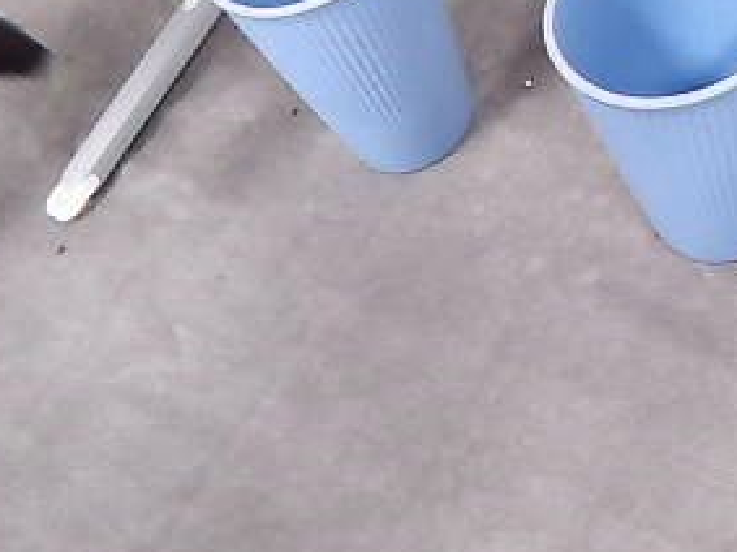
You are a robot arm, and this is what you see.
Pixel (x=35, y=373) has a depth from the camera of 53cm.
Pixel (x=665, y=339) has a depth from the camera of 42cm.
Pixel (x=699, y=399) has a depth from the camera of 40cm.
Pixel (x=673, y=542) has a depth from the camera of 38cm.
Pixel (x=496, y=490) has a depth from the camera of 41cm.
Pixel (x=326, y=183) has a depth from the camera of 52cm.
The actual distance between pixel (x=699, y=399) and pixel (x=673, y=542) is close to 5cm.
